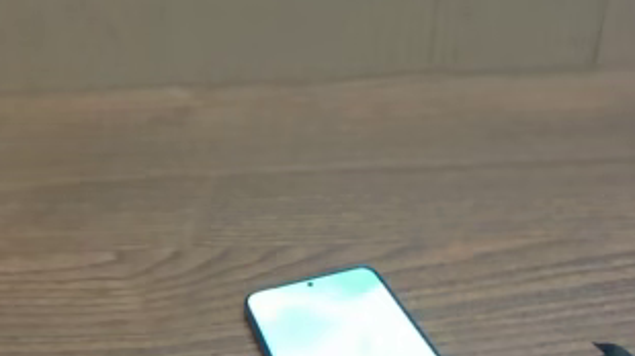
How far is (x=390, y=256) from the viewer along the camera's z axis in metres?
0.40

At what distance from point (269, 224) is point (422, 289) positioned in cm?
10.4

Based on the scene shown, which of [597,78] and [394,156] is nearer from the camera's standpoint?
[394,156]

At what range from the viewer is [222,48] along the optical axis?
598 mm

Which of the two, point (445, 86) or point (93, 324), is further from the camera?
point (445, 86)

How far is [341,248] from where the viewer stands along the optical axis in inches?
15.88

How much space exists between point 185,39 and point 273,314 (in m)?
0.33

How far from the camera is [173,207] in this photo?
43.7 centimetres

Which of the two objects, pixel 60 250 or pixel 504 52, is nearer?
pixel 60 250

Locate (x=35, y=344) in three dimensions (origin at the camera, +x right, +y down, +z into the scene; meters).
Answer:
(-0.145, 0.086, 0.326)

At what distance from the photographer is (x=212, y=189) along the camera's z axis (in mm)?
458

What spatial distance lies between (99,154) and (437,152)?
0.831ft

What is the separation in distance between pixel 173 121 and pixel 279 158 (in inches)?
4.30

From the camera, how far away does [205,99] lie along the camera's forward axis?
58.6cm

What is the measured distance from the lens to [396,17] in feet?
1.98

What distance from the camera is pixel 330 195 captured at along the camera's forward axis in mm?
452

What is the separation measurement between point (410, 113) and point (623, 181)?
6.39 inches

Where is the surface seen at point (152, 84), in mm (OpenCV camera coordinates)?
(-154, -87, 607)

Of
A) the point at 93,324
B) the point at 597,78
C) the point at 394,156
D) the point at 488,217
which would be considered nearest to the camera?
the point at 93,324

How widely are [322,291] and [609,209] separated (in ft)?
0.66

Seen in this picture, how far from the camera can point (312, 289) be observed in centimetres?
35.6

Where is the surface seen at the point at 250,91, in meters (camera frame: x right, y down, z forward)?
(-0.061, -0.078, 0.599)

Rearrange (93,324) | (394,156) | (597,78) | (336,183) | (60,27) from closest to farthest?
(93,324) → (336,183) → (394,156) → (60,27) → (597,78)
